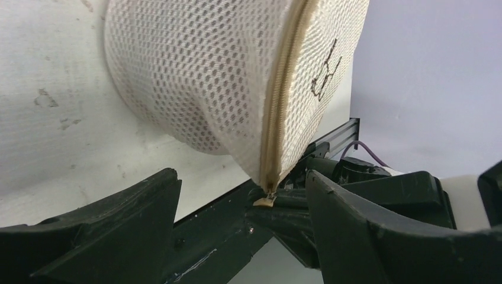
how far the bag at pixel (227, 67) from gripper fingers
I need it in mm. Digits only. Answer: 61
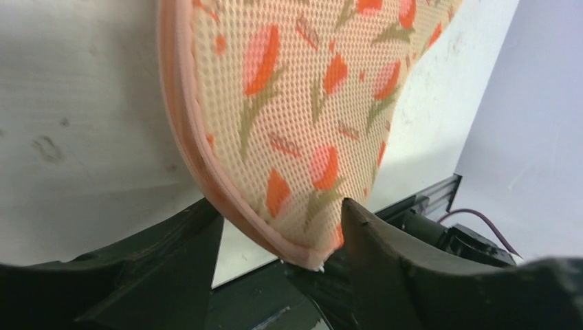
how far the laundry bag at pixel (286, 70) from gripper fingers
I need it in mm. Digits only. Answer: 63
